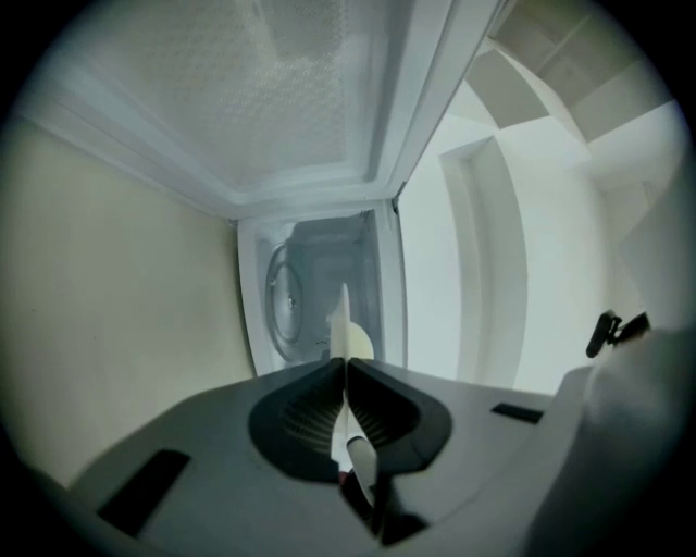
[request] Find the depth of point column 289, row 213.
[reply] Approximately 20.7 centimeters
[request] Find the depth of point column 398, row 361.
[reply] Approximately 21.5 centimeters
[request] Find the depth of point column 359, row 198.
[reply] Approximately 19.1 centimeters
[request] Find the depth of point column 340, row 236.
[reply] Approximately 41.8 centimeters
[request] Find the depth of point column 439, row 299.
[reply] Approximately 50.0 centimeters
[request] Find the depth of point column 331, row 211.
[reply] Approximately 21.3 centimeters
